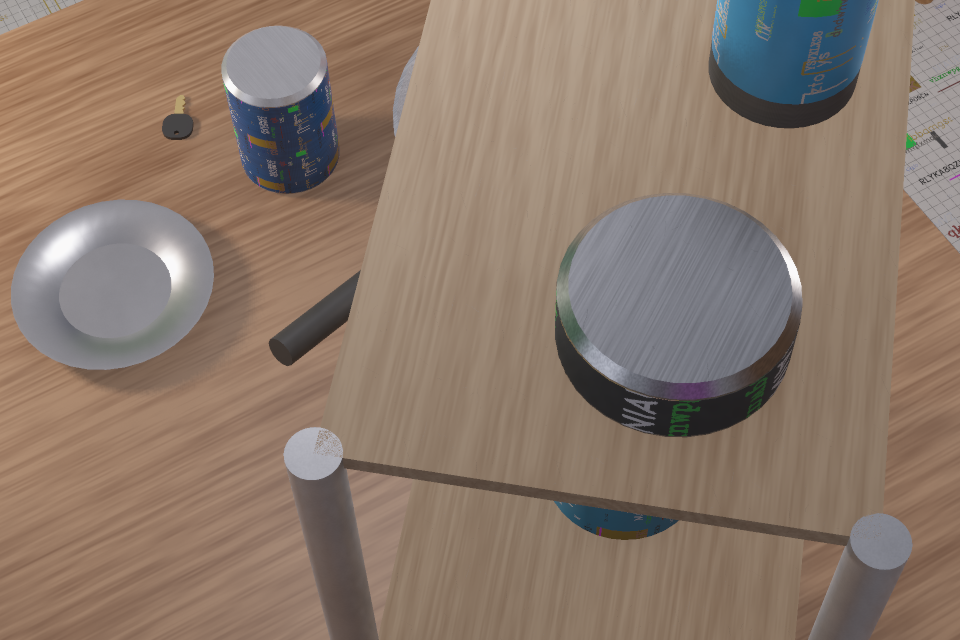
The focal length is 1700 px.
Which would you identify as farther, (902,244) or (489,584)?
(902,244)

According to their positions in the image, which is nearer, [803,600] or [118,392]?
[803,600]

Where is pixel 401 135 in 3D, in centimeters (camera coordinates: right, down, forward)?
(-3.1, -7.2, 66.6)

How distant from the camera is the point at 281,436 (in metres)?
1.158

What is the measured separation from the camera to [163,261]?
1230mm

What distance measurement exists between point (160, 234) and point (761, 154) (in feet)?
2.197

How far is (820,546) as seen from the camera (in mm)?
1108

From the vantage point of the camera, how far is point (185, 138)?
1293 millimetres

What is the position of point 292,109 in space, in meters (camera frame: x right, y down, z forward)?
(-0.130, -0.146, 1.179)

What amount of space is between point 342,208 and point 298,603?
311 millimetres

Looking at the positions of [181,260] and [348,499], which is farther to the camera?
[181,260]

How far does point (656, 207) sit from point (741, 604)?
287 mm

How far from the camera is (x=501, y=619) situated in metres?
0.819

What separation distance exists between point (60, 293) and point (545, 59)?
24.80 inches

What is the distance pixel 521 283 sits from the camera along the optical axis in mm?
629

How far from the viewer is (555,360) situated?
0.612 meters

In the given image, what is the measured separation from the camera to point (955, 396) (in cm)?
116.4

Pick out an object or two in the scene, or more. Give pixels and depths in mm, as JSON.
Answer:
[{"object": "key", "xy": [178, 122], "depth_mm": 1298}, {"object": "plate", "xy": [112, 284], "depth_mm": 1220}]
